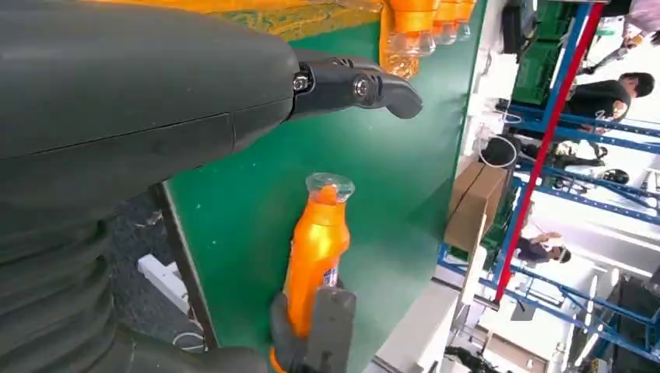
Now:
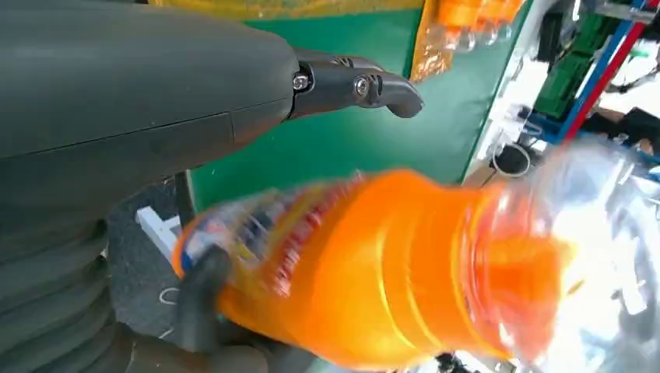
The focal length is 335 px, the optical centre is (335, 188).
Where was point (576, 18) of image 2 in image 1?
[535, 8]
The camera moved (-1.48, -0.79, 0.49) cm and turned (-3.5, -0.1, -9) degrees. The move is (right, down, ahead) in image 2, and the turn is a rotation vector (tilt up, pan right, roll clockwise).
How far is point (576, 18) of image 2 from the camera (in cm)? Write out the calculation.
Match in image 1: (535, 8)
Lens distortion: small
Without the rotation = (535, 8) rotated by (3.5, 0.1, 9) degrees = (571, 16)
Disparity in x = 571 - 576 = -5 px, too small to triangulate
Depth ≈ 80.8 cm
